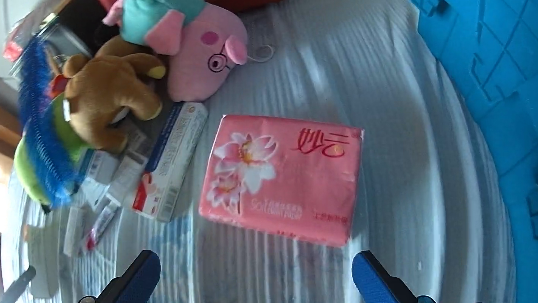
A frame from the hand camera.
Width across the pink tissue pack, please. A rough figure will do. 111 mm
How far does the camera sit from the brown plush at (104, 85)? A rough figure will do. 176 mm
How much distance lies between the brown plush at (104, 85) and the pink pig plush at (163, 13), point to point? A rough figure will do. 97 mm
